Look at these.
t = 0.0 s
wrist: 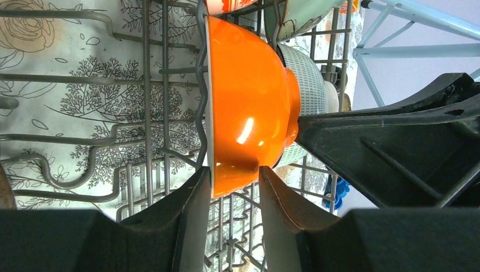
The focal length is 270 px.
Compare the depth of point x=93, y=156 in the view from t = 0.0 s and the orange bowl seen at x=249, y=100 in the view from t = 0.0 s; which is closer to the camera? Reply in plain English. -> The orange bowl seen at x=249, y=100 in the view from t = 0.0 s sits closer.
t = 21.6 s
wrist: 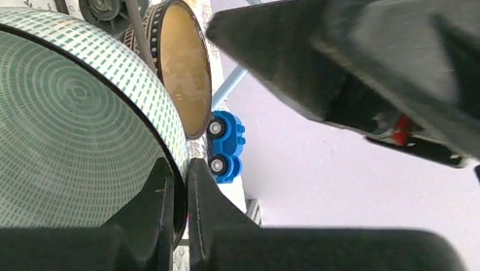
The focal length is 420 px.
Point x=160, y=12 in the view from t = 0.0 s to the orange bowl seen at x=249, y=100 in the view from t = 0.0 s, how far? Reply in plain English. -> Best guess: 10.8 centimeters.
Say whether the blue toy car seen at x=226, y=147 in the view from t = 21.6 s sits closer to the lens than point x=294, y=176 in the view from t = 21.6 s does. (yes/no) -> yes
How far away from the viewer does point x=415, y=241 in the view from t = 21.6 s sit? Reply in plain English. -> I'd say 3.6 centimeters.
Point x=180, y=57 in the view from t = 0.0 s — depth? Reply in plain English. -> Point x=180, y=57 in the view from t = 0.0 s sits about 21.4 centimeters away.
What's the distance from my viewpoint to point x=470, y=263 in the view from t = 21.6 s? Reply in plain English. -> 77.9 centimeters or so.
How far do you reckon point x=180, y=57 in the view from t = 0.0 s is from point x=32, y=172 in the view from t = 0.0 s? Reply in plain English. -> roughly 12.7 centimeters
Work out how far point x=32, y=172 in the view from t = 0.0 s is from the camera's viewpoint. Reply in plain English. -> Around 14.3 centimeters.
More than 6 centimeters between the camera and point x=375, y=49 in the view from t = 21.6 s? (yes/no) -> yes
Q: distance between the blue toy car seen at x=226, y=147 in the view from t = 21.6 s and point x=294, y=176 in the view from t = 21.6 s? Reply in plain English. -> Straight line: 26.2 centimeters.
